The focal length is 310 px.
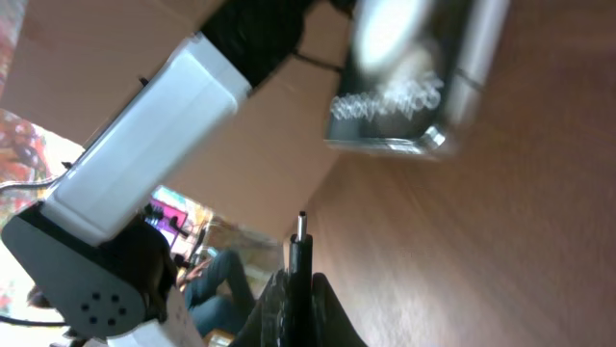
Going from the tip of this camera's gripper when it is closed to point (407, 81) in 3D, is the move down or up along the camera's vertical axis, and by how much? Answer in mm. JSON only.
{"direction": "up", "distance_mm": 60}

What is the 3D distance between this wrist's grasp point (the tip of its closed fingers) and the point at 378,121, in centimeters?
5.5

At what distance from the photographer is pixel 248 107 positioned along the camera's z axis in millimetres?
764

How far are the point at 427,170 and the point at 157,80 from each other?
0.41 metres

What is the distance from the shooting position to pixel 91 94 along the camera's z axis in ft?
2.34

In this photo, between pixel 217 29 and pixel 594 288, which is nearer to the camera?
pixel 217 29

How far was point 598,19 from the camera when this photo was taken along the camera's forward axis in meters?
0.36

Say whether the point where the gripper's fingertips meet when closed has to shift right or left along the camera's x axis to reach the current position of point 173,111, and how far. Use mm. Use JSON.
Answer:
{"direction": "left", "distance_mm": 95}

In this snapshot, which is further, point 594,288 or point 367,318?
point 367,318

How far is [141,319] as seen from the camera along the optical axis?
10.26 inches

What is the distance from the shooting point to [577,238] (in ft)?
0.90

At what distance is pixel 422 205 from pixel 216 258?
1299 millimetres

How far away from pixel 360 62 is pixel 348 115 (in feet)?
0.07

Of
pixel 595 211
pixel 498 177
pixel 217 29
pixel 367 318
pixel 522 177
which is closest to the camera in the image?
pixel 217 29

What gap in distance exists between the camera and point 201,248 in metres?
2.05

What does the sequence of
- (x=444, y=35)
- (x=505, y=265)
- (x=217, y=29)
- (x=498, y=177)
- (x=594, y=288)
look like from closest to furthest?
(x=444, y=35) → (x=217, y=29) → (x=594, y=288) → (x=505, y=265) → (x=498, y=177)

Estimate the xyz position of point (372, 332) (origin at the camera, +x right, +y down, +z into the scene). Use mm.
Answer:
(95, 224, 436)

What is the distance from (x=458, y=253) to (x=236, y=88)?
1.047 ft

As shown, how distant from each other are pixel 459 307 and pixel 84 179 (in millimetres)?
380

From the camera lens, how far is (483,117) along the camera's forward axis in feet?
1.45

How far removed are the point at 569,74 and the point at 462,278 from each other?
0.867ft

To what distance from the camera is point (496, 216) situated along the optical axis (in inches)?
13.90

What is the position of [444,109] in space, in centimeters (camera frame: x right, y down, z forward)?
(3.2, -1.4, 7.1)

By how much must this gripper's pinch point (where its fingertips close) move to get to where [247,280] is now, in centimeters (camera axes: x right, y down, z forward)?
(-30.8, 54.4, 158.5)

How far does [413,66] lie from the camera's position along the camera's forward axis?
85 millimetres

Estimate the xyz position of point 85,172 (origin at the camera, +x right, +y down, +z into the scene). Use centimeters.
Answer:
(-16.3, 0.0, 23.0)

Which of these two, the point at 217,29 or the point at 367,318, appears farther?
the point at 367,318
